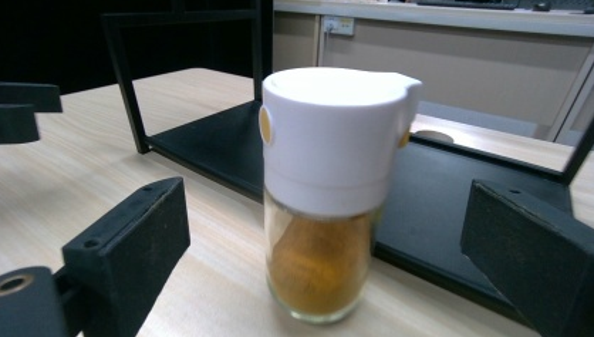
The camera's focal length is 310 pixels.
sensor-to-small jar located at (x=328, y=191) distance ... 144 mm
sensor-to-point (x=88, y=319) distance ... 61 mm
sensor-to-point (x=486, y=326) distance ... 190 mm
